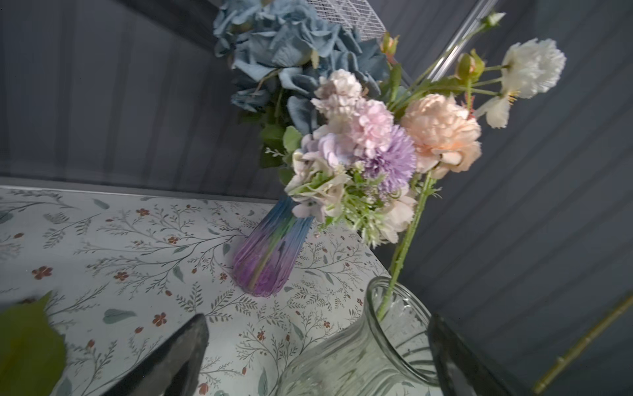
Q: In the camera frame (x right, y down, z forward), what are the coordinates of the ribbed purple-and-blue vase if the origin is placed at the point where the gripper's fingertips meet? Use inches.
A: (-3.3, 1.7, 10.5)
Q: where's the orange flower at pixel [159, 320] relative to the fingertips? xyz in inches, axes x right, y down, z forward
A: (-8.2, 4.0, 7.9)
